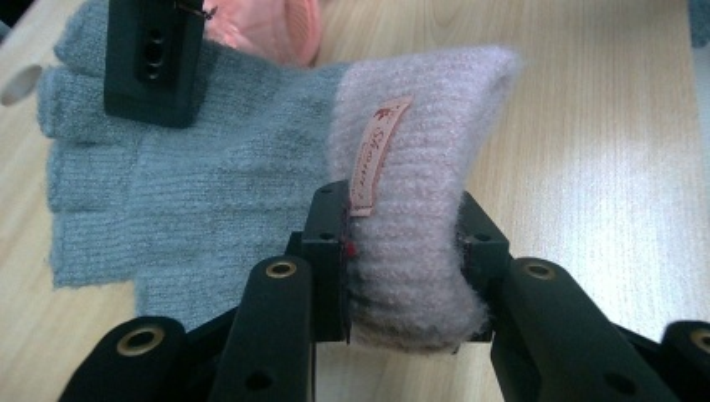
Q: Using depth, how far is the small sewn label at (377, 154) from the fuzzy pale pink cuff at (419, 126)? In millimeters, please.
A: roughly 13 mm
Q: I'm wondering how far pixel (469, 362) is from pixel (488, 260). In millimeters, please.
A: roughly 98 mm
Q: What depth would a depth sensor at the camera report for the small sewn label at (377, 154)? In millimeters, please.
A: roughly 93 mm
